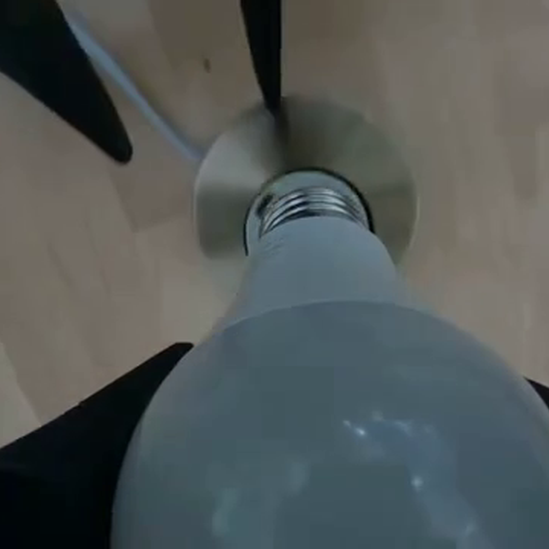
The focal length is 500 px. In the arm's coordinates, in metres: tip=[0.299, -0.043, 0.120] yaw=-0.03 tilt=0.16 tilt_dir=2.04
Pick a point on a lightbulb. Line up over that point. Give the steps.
Lightbulb: at (343, 397)
Where the gripper would land: (308, 257)
Gap right in the picture ≈ 0.003 m
Gap up in the picture ≈ 0.016 m (measured in the arm's xy plane; from this camera angle, the point appears below the landing spot)
Picture right, in the arm's axes = (cos(yaw), sin(yaw)) = (cos(-0.03), sin(-0.03)) = (1.000, -0.030)
Picture up, in the arm's axes = (-sin(yaw), cos(yaw)) = (0.030, 1.000)
Move = gap right × picture right + gap up × picture up = 0.003 × (1.000, -0.030) + 0.016 × (0.030, 1.000) = (0.003, 0.016) m
New position = tip + move = (0.299, -0.043) + (0.003, 0.016) = (0.302, -0.027) m
Length of the move = √(0.003² + 0.016²) = 0.016 m
Already lined up (within 0.02 m)? 0.016 < 0.02, so yes
